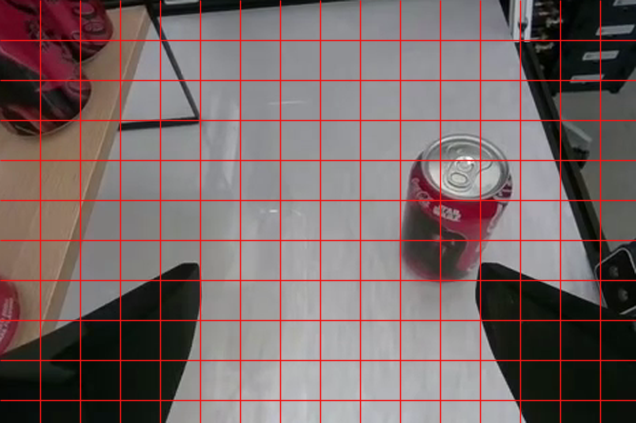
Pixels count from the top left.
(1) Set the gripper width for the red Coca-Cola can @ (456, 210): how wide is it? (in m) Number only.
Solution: 0.061
